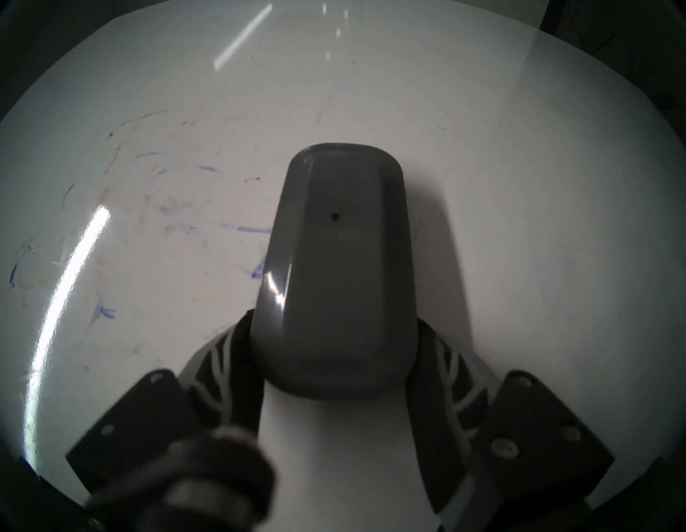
Would the eraser make it through a 12 cm-wide passage? Reply YES or NO. -> YES
